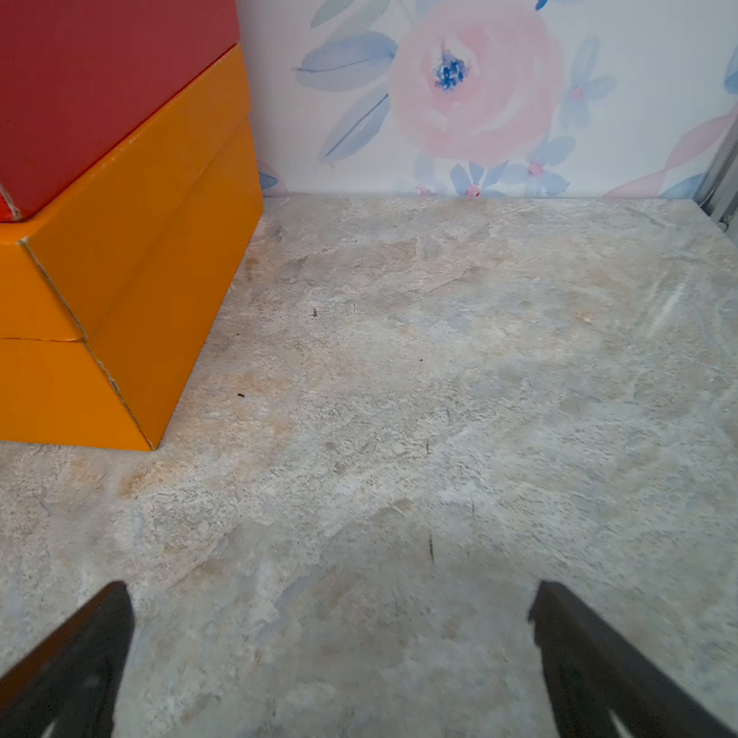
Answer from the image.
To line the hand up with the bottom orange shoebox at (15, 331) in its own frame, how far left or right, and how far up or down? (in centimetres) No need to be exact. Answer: left by 12 cm, then up by 3 cm
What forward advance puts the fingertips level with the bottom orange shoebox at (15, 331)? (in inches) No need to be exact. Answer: roughly 3 in
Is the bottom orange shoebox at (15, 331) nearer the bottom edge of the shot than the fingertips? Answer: no
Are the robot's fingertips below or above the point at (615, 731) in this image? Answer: above
